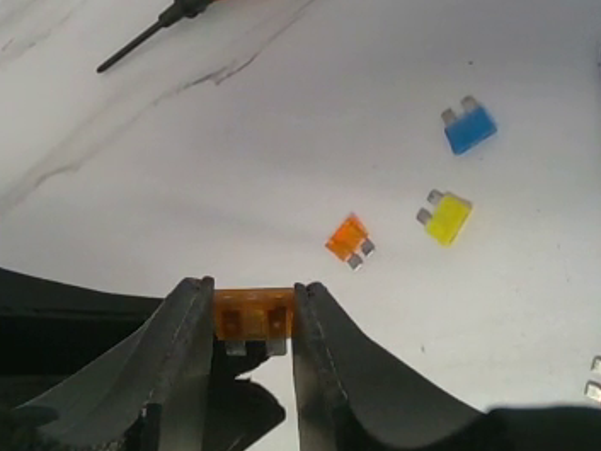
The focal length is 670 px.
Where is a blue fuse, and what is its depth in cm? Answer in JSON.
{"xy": [470, 126], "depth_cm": 27.1}
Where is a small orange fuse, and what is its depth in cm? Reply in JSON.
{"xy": [349, 240], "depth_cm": 31.0}
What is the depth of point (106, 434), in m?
0.065
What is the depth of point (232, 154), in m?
0.354
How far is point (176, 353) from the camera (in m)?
0.098
